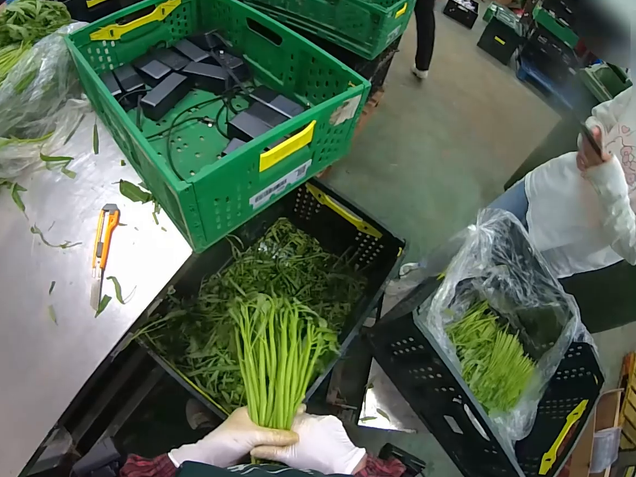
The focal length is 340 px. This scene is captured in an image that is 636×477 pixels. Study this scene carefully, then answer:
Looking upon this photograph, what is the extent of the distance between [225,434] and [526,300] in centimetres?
76.8

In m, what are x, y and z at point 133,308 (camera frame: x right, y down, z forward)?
(-0.330, 0.128, 0.528)

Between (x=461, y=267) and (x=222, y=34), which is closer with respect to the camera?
(x=461, y=267)

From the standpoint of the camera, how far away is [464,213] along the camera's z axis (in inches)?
72.36

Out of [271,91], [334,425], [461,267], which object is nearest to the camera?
[334,425]

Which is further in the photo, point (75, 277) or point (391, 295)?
point (391, 295)

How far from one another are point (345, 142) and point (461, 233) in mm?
333

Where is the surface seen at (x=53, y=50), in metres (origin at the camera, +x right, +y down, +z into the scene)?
(-0.661, -0.503, 0.559)

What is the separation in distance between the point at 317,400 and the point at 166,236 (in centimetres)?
93.6

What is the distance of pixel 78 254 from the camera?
53.7cm

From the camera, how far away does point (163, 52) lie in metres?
0.757

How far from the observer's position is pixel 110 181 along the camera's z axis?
0.621 metres

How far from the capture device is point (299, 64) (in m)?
0.666

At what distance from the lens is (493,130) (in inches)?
85.70

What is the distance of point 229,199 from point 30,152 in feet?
1.946

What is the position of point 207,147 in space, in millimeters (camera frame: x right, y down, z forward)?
(-240, -203, 692)

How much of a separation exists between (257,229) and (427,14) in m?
2.176

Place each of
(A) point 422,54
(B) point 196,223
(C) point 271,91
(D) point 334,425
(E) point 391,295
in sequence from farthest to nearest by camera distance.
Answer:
(A) point 422,54
(E) point 391,295
(C) point 271,91
(B) point 196,223
(D) point 334,425

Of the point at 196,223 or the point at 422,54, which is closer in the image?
the point at 196,223

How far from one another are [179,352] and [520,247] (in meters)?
0.894

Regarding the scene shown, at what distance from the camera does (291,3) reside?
1047 mm

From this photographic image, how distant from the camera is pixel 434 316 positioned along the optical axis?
596 millimetres

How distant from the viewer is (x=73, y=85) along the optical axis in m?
0.651
